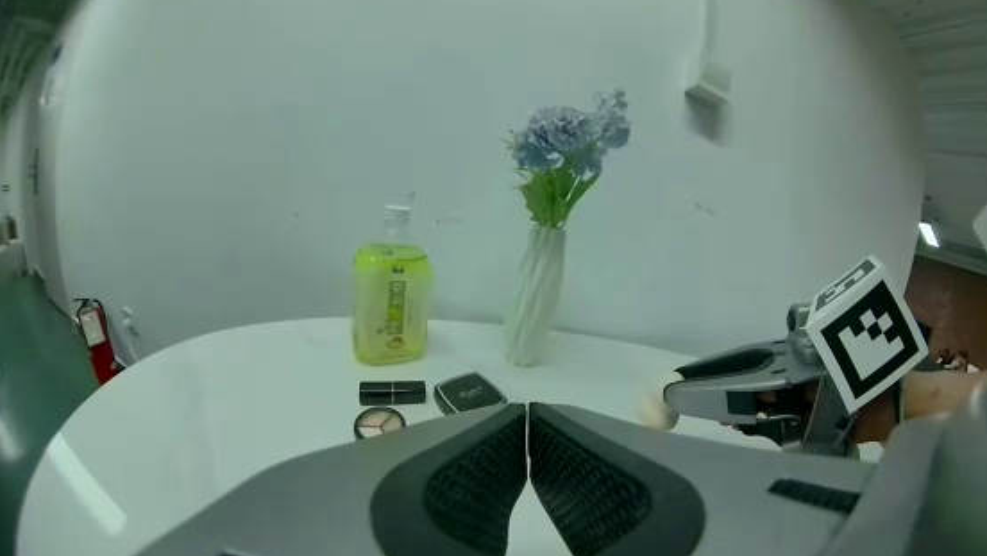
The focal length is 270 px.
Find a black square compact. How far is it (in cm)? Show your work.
Pixel: (469, 394)
Edges: (434, 399), (494, 385)
Size in pixels = sqrt((494 - 434)**2 + (399 - 385)**2) = 62 px
Actual size ~ 7.2 cm
Depth = focal length * actual size / size in pixels = 270 * 7.2 / 62 = 31.4 cm
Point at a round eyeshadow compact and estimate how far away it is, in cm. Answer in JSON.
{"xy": [379, 424], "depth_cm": 22.2}
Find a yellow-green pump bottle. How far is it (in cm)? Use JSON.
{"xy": [392, 303], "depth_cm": 30.8}
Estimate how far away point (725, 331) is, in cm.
60.8
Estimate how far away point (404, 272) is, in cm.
30.6
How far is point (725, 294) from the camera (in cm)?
57.9
